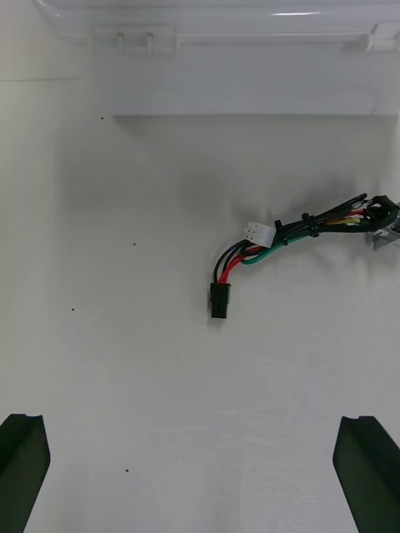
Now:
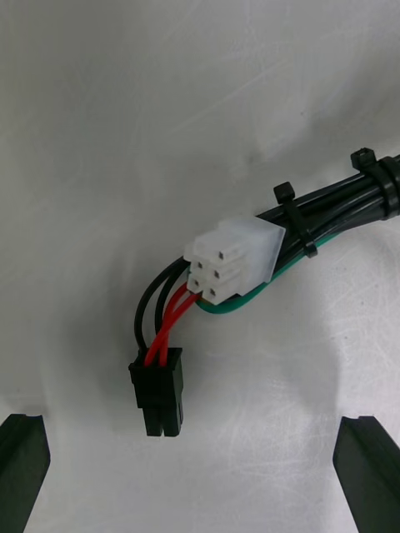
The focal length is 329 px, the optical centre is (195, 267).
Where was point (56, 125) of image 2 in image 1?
[201, 195]
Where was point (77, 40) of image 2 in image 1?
[215, 172]
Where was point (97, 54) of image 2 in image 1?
[220, 177]
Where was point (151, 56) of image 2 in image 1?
[238, 179]
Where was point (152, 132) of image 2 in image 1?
[234, 202]
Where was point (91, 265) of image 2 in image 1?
[201, 244]
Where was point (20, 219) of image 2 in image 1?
[180, 223]
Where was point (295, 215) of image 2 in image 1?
[280, 229]
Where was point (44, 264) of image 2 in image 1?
[184, 241]
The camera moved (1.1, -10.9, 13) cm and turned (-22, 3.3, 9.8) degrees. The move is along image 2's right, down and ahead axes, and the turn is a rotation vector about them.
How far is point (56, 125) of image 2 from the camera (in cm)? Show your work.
In image 1: (201, 195)
Lens distortion: small
Corrected for the turn = (201, 195) rotated by (22, -3.3, -9.8) degrees = (154, 44)
Disparity in x = 154 - 56 = 98 px
Pixels from centre = 154 - 195 = -41 px
Depth = (focal length * move right - pixels from centre * move ahead) / disparity = (329 * 1.1 - (-41) * 13) / 98 = (361.9 - (-533)) / 98 = 894.9 / 98 = 9.1 cm
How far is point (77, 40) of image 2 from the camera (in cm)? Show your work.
In image 1: (215, 172)
Lens distortion: too large to triangulate
Estimated depth ~ 8.4 cm
